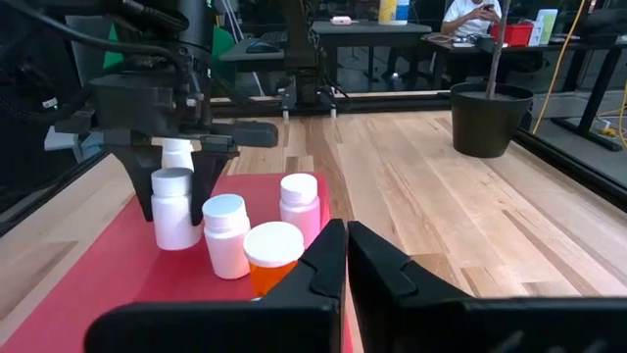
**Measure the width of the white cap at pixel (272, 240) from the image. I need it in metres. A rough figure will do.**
approx. 0.04 meters

